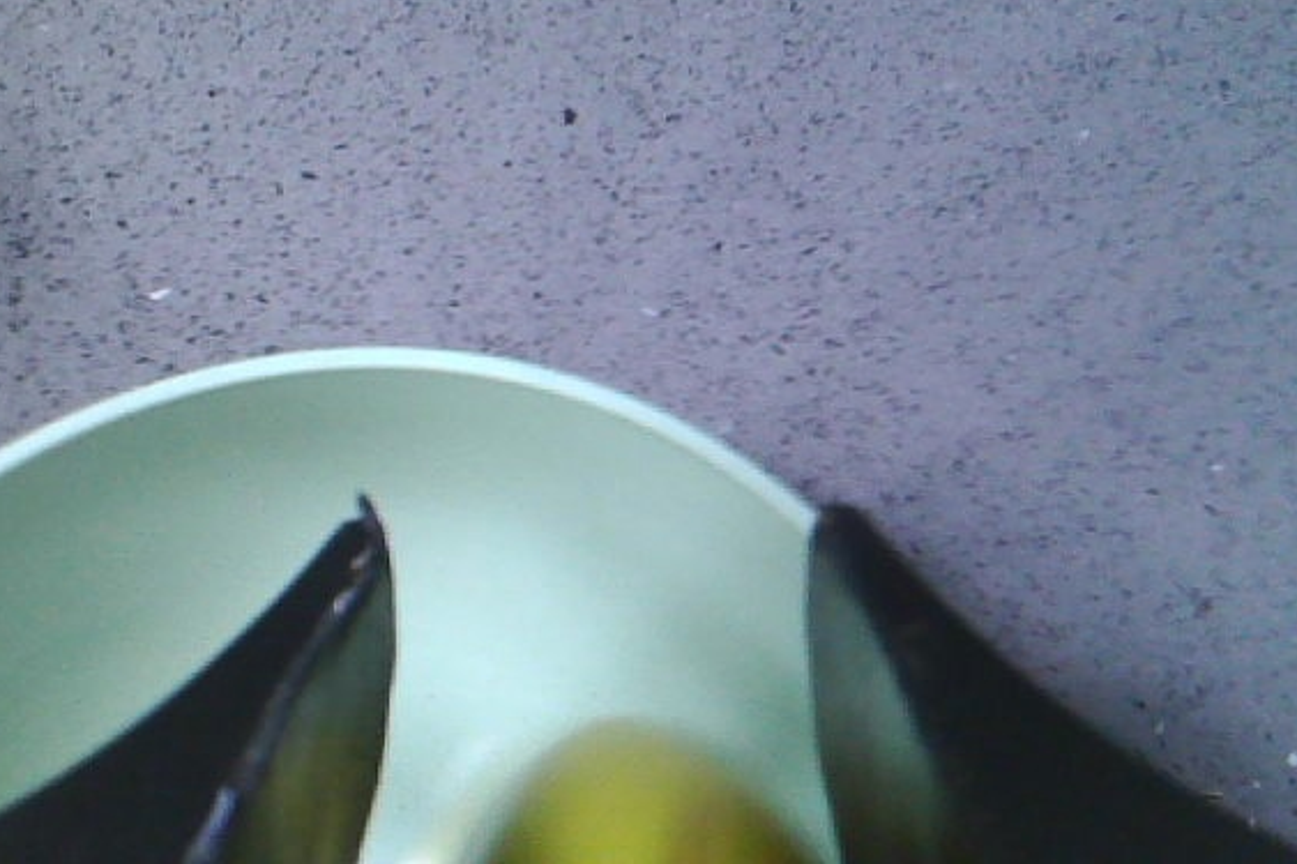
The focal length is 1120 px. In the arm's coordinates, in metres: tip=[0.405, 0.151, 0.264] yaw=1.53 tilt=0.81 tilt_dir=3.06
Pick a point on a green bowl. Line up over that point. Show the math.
Green bowl: pixel (595, 563)
Going straight down, the gripper lands at: (567, 710)
Error right in the picture ≈ 0.005 m
Error up in the picture ≈ 0.022 m
Picture right, in the arm's axes = (cos(yaw), sin(yaw)) = (cos(1.53), sin(1.53)) = (0.041, 0.999)
Picture up, in the arm's axes = (-sin(yaw), cos(yaw)) = (-0.999, 0.041)
Move = error right × picture right + error up × picture up = 0.005 × (0.041, 0.999) + 0.022 × (-0.999, 0.041) = (-0.022, 0.006) m
Goal = tip + move = (0.405, 0.151) + (-0.022, 0.006) = (0.383, 0.157) m
Length of the move = √((-0.022)² + 0.006²) = 0.023 m
Lined up to begin with (within 0.02 m)? 0.023 ≥ 0.02, so no
